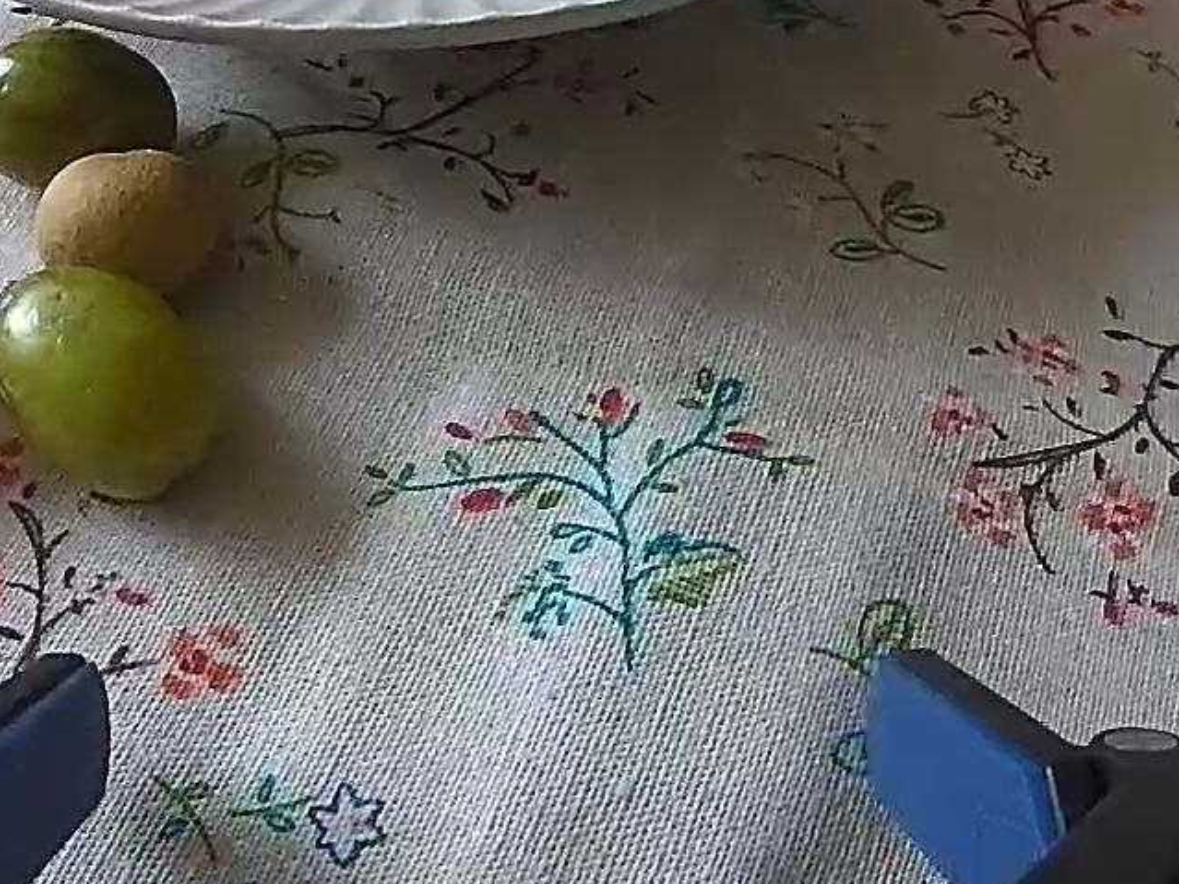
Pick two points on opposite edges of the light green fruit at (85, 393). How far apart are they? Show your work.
Physical size ~ 2.6 cm
Opposite edges: (29, 446), (174, 311)
Apparent size = sqrt((174 - 29)**2 + (446 - 311)**2) = 198 px
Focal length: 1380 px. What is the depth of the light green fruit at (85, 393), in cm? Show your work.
Depth = focal length * physical size / apparent size = 1380 * 2.6 / 198 = 18.1 cm
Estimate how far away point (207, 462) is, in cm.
18.3
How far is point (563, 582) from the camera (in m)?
0.168
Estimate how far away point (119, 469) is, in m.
0.169
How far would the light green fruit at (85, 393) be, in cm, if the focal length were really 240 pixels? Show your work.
Depth = focal length * physical size / apparent size = 240 * 2.6 / 198 = 3.2 cm
